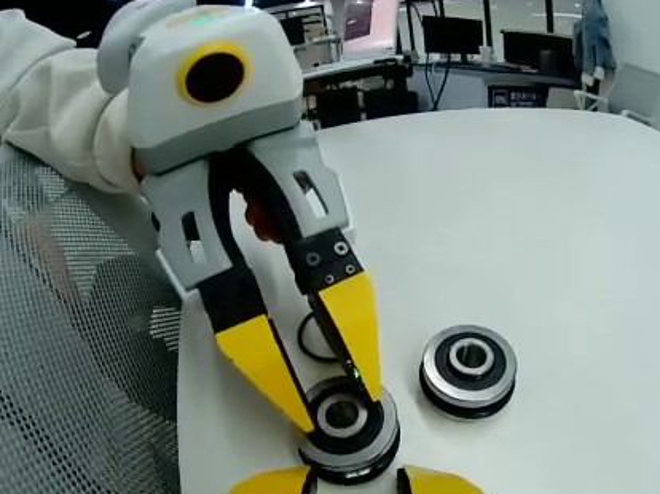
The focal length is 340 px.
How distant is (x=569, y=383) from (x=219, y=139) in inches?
7.72

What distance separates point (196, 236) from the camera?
0.136 meters

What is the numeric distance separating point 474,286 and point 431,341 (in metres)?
0.069

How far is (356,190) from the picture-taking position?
333 mm

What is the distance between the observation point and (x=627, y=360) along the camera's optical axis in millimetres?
120

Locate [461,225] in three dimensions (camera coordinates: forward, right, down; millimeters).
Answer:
(250, 101, -19)

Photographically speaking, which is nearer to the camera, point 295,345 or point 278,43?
point 278,43

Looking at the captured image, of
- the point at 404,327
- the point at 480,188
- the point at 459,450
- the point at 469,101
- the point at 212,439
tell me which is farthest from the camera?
the point at 469,101

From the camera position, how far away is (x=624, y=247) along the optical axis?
19.7 centimetres

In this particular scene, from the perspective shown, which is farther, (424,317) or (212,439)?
(424,317)

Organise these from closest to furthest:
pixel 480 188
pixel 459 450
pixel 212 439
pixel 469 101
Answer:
pixel 459 450
pixel 212 439
pixel 480 188
pixel 469 101

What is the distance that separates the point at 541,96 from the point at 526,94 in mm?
122

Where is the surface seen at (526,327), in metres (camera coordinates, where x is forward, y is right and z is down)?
(0.156, 0.106, 0.039)

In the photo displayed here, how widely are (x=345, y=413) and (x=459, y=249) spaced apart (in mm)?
149

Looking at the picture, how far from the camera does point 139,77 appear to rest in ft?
0.322

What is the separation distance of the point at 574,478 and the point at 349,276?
0.412 ft

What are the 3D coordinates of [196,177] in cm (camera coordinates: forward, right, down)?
(14.1, -5.9, -3.3)

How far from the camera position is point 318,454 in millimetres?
105

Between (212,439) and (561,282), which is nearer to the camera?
(212,439)

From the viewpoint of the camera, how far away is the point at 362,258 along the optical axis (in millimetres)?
232

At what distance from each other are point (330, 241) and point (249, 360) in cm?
5.5

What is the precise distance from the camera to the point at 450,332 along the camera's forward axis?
14.2cm

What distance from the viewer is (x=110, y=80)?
110mm
